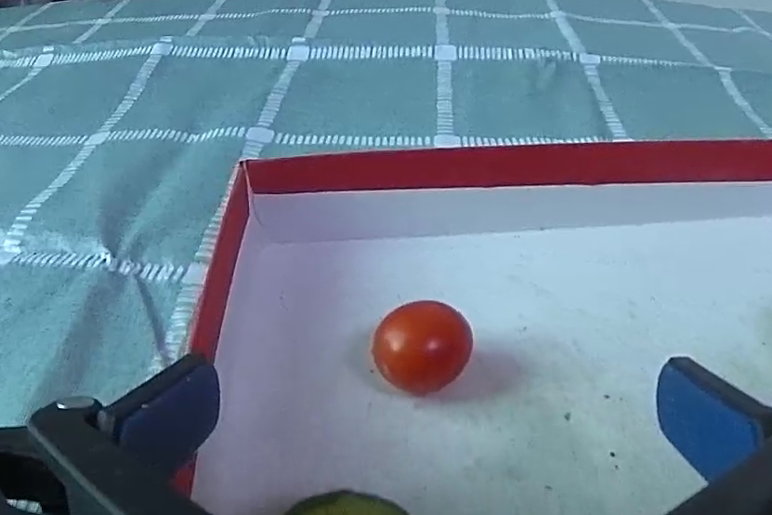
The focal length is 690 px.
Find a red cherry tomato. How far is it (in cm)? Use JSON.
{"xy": [422, 349], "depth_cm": 18.4}
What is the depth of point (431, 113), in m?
0.354
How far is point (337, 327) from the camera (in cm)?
21.5
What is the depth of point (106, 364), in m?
0.197
